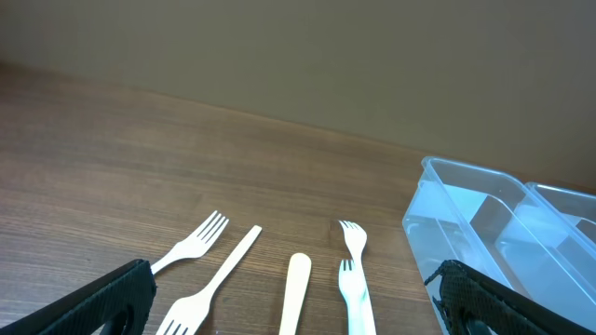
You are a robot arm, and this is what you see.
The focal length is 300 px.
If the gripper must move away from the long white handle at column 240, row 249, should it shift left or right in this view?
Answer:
Right
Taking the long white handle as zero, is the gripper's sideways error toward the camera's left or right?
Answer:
Right
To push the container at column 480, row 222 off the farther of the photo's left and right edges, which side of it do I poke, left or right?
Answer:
Right
